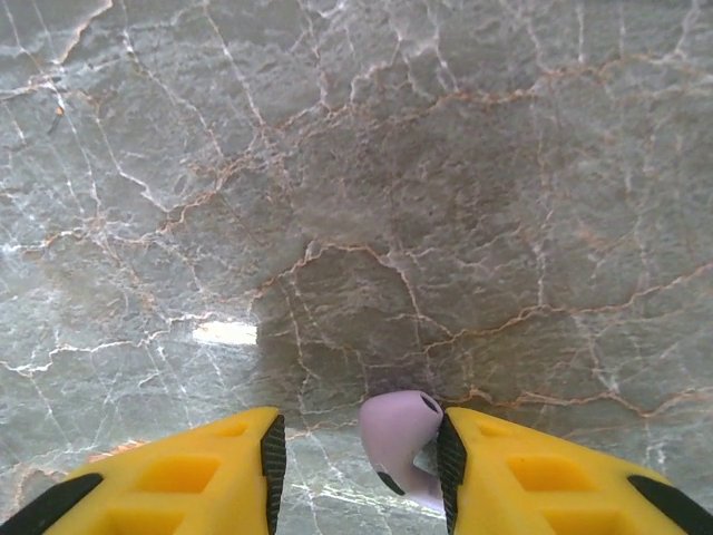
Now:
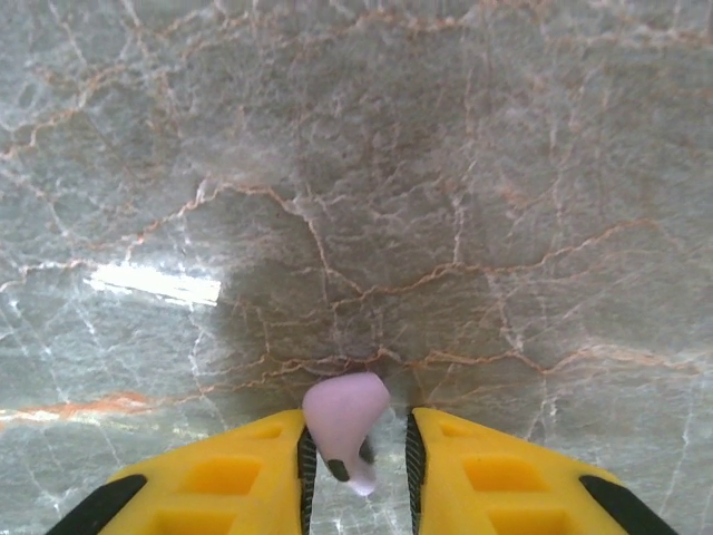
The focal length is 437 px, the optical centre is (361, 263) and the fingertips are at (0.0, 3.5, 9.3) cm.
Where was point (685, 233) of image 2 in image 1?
out of view
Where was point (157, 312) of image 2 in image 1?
[271, 356]
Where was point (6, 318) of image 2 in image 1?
[154, 361]
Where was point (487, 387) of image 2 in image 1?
[584, 430]
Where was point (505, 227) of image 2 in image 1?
[587, 270]
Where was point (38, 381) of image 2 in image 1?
[175, 416]
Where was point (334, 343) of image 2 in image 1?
[428, 384]
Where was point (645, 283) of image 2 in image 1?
out of view
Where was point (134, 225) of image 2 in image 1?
[254, 281]
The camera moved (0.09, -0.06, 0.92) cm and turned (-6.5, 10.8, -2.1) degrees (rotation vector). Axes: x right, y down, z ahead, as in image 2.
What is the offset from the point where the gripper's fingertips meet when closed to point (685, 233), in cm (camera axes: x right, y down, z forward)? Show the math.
Same point in image 1: out of view, so can't triangulate
Depth ≈ 7.5 cm
Right of the camera = (x − centre x) × depth / focal length = (685 − 361) × 7.5 / 437 = 5.6 cm
Down from the camera = (y − centre y) × depth / focal length = (233 − 263) × 7.5 / 437 = -0.5 cm
From the fingertips = (right, down, depth) − fingertips = (5.6, -0.5, 7.5) − (0.0, 3.5, 9.3) = (5.6, -4.0, -1.8) cm
Between the fingers? no
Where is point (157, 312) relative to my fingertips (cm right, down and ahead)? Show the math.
Same point in image 1: (271, 356)
Lens distortion: small
With the camera's turn undone = (271, 356) rotated by (6.5, -10.8, 2.1) degrees = (180, 304)
Disparity in x = 180 − 157 = 23 px
Pixels from centre = 180 − 361 = -181 px
Depth = (focal length × move right − pixels from centre × move ahead) / disparity = (437 × 0.09 − (-181) × 0.92) / 23 = (39.33 − (-166.52)) / 23 = 205.85 / 23 = 8.9 cm
Right of the camera = (x − centre x) × depth / focal length = (157 − 361) × 8.9 / 437 = -4.2 cm
Down from the camera = (y − centre y) × depth / focal length = (312 − 263) × 8.9 / 437 = 1.0 cm
From the fingertips = (right, down, depth) − fingertips = (-4.2, 1.0, 8.9) − (0.0, 3.5, 9.3) = (-4.2, -2.5, -0.4) cm
Between the fingers? no
